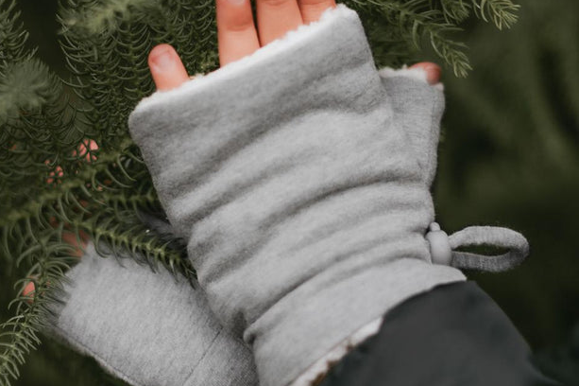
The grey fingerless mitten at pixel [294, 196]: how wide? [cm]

9.5 centimeters, roughly.

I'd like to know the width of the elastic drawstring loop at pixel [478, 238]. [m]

The elastic drawstring loop at pixel [478, 238]: about 0.018 meters.

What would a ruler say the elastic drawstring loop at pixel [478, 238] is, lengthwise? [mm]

It comes to about 39 millimeters.

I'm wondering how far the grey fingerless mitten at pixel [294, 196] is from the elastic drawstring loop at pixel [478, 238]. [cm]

8.1 centimeters or so.

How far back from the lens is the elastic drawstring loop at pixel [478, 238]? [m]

It's roughly 0.415 meters from the lens.

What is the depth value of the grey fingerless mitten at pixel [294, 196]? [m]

Close to 0.390 meters.

